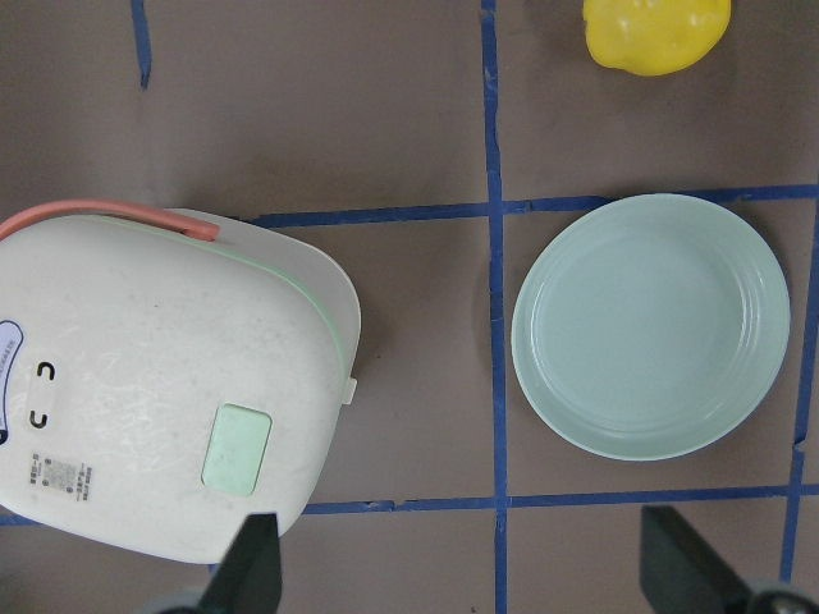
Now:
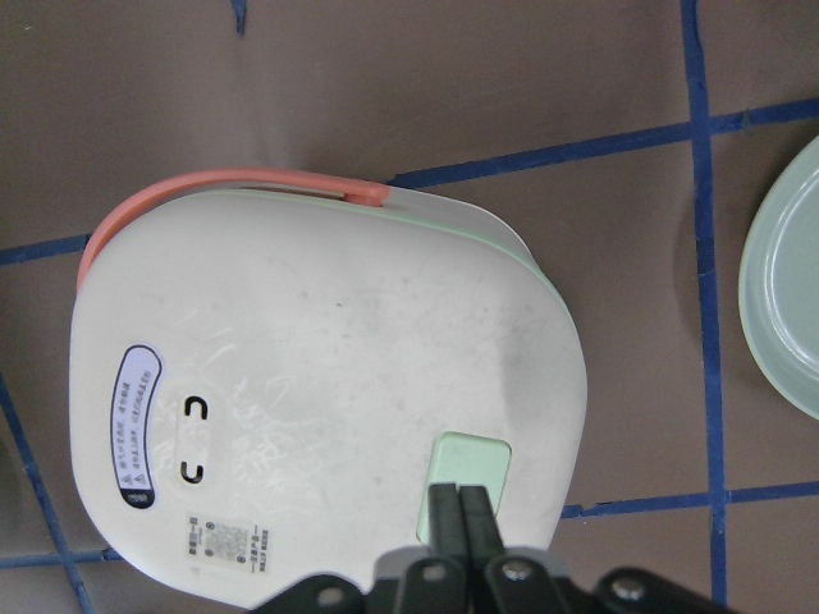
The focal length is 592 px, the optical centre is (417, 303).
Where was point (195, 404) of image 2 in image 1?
[45, 368]
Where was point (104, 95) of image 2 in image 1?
[23, 121]
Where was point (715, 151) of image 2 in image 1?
[506, 227]
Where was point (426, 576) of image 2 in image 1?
on the gripper
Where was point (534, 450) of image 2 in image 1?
[288, 422]
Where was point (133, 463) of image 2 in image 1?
out of view
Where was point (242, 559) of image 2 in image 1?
[70, 490]
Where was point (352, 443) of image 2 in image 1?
[158, 406]
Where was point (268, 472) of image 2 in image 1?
[94, 423]
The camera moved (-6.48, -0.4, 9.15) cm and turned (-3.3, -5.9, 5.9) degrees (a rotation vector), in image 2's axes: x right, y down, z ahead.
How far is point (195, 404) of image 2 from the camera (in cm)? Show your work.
Same point in image 1: (45, 368)
Lens distortion: small
Corrected for the turn = (45, 368) rotated by (3.3, 5.9, -5.9) degrees = (133, 364)
Shift in x = 133 − 195 = -62 px
Pixels from centre = 133 − 417 = -284 px
Depth = (focal length × move right − pixels from centre × move ahead) ÷ shift = (592 × (-6.48) − (-284) × 9.15) ÷ (-62) = (-3836.16 − (-2598.6)) ÷ (-62) = -1237.56 ÷ (-62) = 20.0 cm
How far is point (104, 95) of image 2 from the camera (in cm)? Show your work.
Same point in image 1: (23, 121)
Lens distortion: small
Corrected for the turn = (23, 121) rotated by (3.3, 5.9, -5.9) degrees = (83, 132)
Shift in y = 132 − 95 = 37 px
Pixels from centre = 132 − 303 = -171 px
Depth = (focal length × move down − pixels from centre × move ahead) ÷ shift = (592 × (-0.4) − (-171) × 9.15) ÷ 37 = (-236.8 − (-1564.65)) ÷ 37 = 1327.85 ÷ 37 = 35.9 cm
